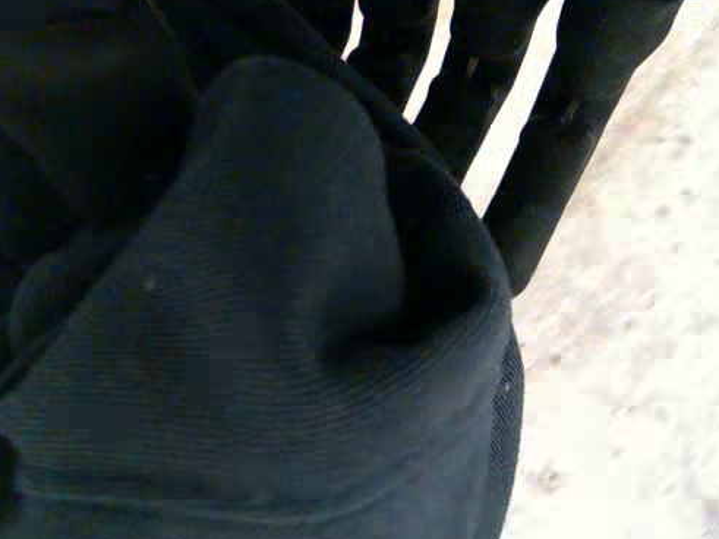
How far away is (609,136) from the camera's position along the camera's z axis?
2.124 ft

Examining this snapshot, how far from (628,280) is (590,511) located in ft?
0.770

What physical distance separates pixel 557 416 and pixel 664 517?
128 mm

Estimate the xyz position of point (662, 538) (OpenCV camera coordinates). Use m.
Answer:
(0.284, 0.252, 0.550)

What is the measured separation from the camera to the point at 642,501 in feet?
1.842

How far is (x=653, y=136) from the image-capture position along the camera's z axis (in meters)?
0.632

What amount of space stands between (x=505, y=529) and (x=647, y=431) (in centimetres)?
17.1

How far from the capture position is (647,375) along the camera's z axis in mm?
584

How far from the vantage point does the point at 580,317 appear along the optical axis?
2.022ft

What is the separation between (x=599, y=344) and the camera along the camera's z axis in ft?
1.983

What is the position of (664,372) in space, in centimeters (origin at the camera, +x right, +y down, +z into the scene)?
(29.8, 10.2, 58.0)

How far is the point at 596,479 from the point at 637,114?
385 mm

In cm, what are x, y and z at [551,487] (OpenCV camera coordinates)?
(19.3, 22.0, 58.9)

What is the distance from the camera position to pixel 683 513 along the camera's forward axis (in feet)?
1.801

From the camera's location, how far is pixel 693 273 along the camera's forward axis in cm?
59.2

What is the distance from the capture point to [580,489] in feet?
1.904

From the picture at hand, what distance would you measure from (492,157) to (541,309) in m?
0.186

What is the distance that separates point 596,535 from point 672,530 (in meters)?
0.066
